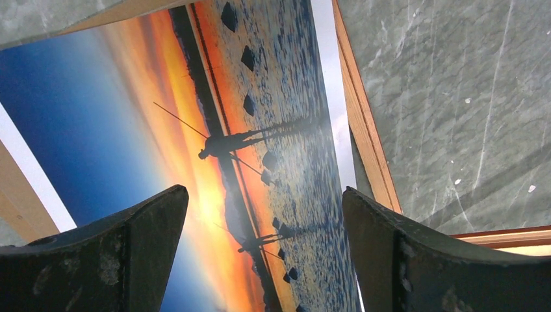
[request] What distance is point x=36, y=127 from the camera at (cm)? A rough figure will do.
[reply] Around 24 cm.
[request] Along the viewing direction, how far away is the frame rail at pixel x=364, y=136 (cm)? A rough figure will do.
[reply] Looks like 29 cm.
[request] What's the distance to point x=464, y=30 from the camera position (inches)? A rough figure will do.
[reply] 11 in from the camera.
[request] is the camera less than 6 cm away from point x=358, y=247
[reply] no
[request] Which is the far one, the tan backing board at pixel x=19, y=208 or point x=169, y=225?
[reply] The tan backing board at pixel x=19, y=208, I'd say.
